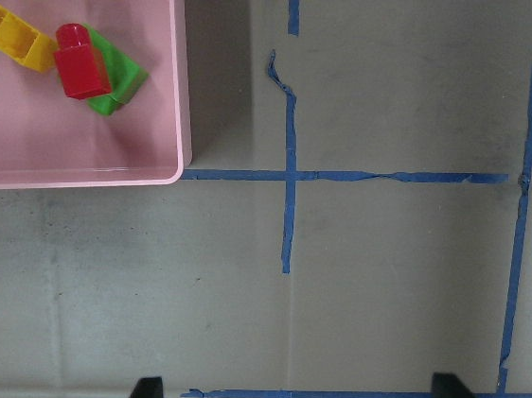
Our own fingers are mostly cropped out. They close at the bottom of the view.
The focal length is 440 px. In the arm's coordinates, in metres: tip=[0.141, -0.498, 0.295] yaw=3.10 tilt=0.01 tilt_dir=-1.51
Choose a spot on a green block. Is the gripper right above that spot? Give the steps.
Green block: at (119, 77)
Going straight down, the gripper lands at: (275, 253)
Gap right in the picture: about -0.138 m
Gap up in the picture: about 0.171 m
Picture right, in the arm's axes = (cos(yaw), sin(yaw)) = (cos(3.10), sin(3.10)) = (-0.999, 0.042)
Picture up, in the arm's axes = (-sin(yaw), cos(yaw)) = (-0.042, -0.999)
Move = gap right * picture right + gap up * picture up = -0.138 * (-0.999, 0.042) + 0.171 * (-0.042, -0.999) = (0.131, -0.177) m
New position = tip + move = (0.141, -0.498) + (0.131, -0.177) = (0.272, -0.675) m
Distance to move = sqrt(0.131^2 + (-0.177)^2) = 0.220 m
Lined up (within 0.02 m)? 0.220 >= 0.02, so no
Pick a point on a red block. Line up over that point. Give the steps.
Red block: at (77, 60)
Going straight down, the gripper lands at: (275, 253)
Gap right in the picture: about -0.164 m
Gap up in the picture: about 0.178 m
Picture right, in the arm's axes = (cos(yaw), sin(yaw)) = (cos(3.10), sin(3.10)) = (-0.999, 0.042)
Picture up, in the arm's axes = (-sin(yaw), cos(yaw)) = (-0.042, -0.999)
Move = gap right * picture right + gap up * picture up = -0.164 * (-0.999, 0.042) + 0.178 * (-0.042, -0.999) = (0.156, -0.185) m
New position = tip + move = (0.141, -0.498) + (0.156, -0.185) = (0.297, -0.683) m
Distance to move = sqrt(0.156^2 + (-0.185)^2) = 0.242 m
Lined up to begin with (within 0.02 m)? 0.242 >= 0.02, so no
